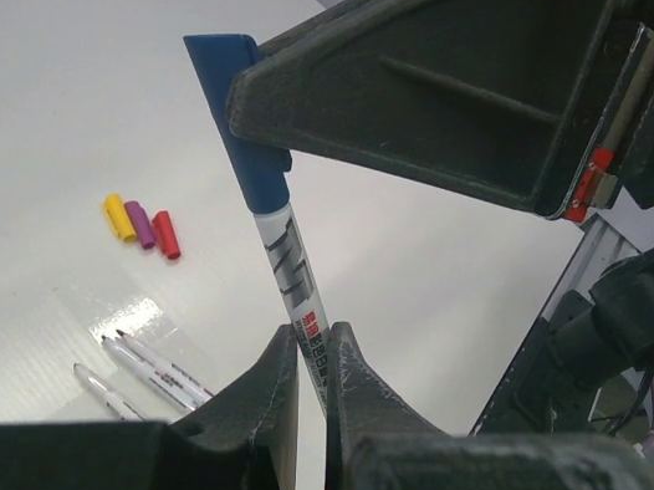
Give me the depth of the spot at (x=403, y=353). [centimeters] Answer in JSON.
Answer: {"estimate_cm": 41.6}
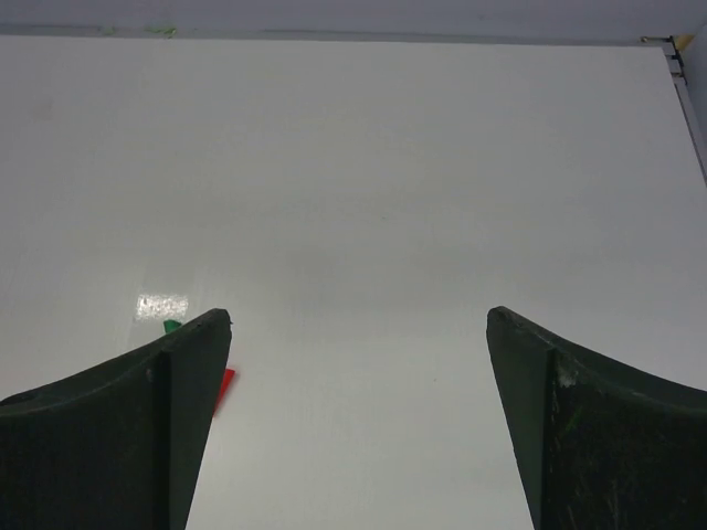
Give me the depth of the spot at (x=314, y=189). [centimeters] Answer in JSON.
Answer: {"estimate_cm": 44.6}
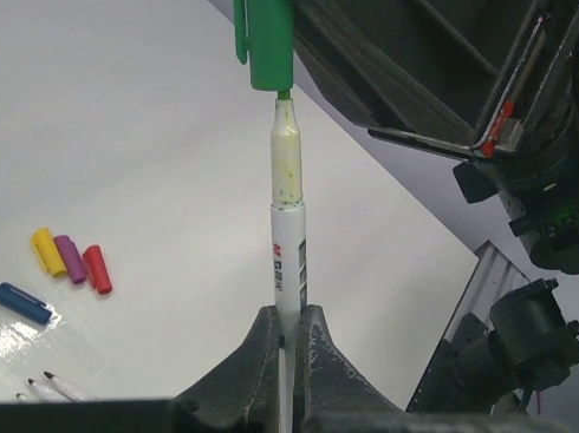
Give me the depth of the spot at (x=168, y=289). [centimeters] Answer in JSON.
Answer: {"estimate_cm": 40.1}
